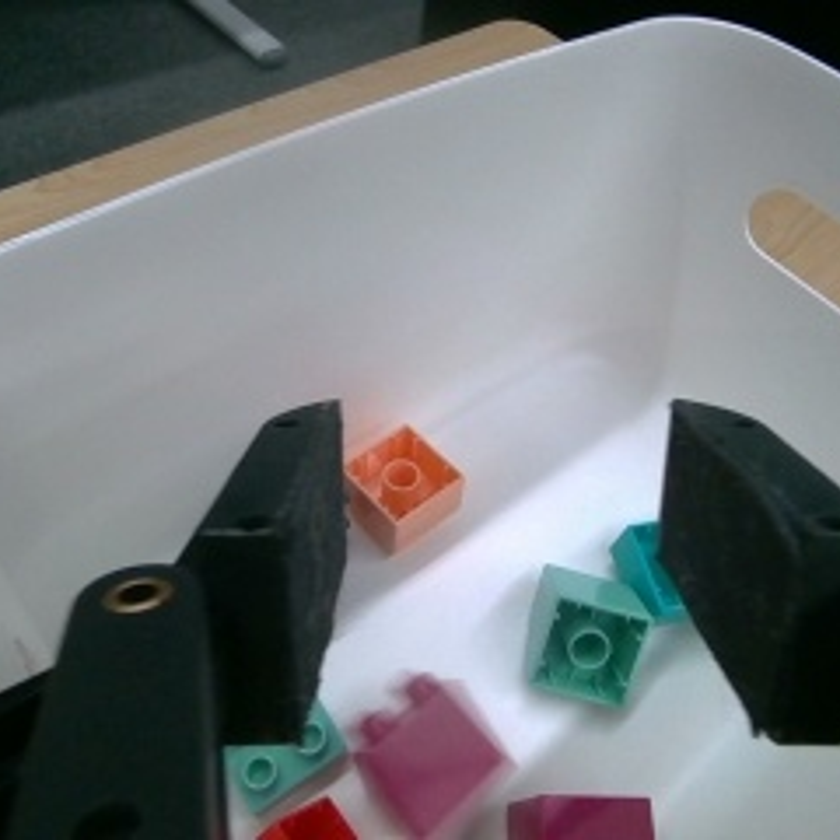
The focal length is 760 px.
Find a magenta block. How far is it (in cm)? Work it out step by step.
Location: (432, 761)
Endpoints: (379, 797), (478, 718)
Size in the image = √((478 − 379)² + (797 − 718)²) = 127 px
True size ≈ 3.6 cm
Depth = focal length × true size / size in the image = 760 × 3.6 / 127 = 21.5 cm
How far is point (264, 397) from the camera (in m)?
0.22
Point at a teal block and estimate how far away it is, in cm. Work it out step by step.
Location: (586, 621)
Endpoints: (571, 696), (600, 580)
Size in the image = √((600 − 571)² + (696 − 580)²) = 120 px
True size ≈ 3.7 cm
Depth = focal length × true size / size in the image = 760 × 3.7 / 120 = 23.4 cm
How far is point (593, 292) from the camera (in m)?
0.30
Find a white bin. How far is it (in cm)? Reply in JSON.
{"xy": [470, 260], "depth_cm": 24.6}
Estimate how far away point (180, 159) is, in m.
0.39
